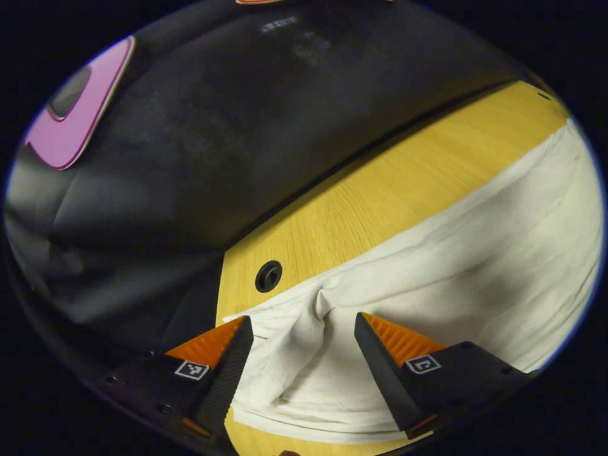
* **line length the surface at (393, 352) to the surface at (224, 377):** 92 mm
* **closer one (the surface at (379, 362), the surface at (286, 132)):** the surface at (379, 362)
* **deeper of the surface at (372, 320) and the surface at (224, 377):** the surface at (372, 320)
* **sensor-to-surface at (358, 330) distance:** 130 mm
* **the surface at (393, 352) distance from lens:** 84 mm
